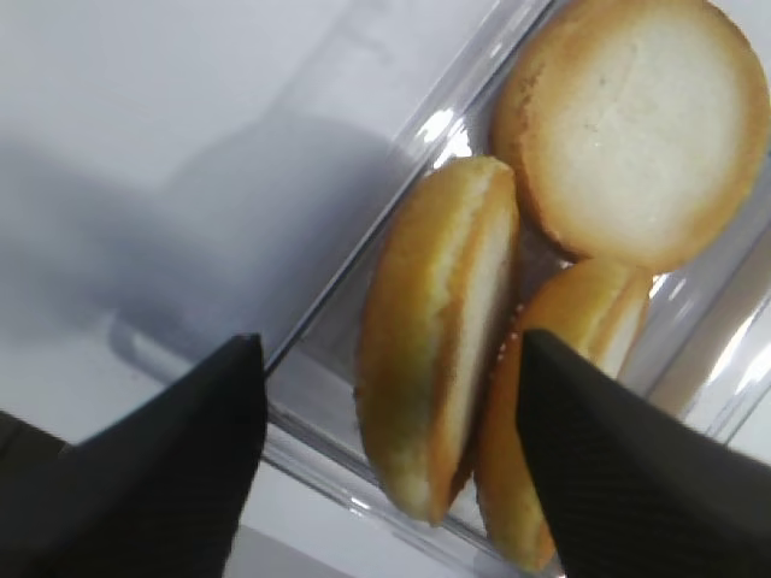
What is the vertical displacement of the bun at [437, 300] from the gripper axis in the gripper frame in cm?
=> Looks like 2 centimeters up.
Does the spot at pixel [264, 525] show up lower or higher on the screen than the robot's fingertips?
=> The spot at pixel [264, 525] is lower in the photo.
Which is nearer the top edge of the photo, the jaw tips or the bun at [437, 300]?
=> The bun at [437, 300] is nearer the top of the photo than the jaw tips.
